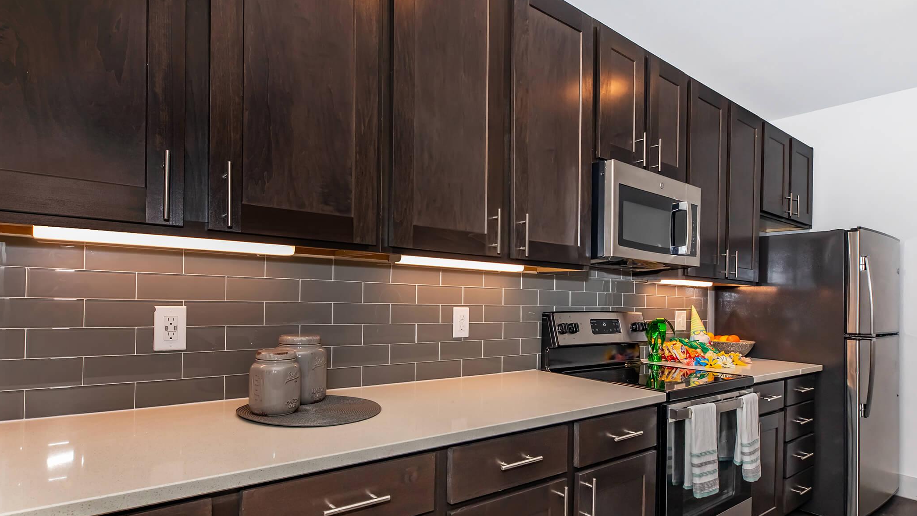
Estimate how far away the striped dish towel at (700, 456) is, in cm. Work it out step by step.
Edge pixels: (701, 404), (700, 498)
True size ≈ 36.6 cm
Size in pixels = √((701 - 700)² + (498 - 404)²) = 94 px
Focal length ≈ 510 px
Depth = focal length × true size / size in pixels = 510 × 36.6 / 94 = 198.6 cm
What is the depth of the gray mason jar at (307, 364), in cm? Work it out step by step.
Edge pixels: (295, 335), (320, 401)
True size ≈ 21.1 cm
Size in pixels = √((320 - 295)² + (401 - 335)²) = 71 px
Depth = focal length × true size / size in pixels = 510 × 21.1 / 71 = 151.6 cm
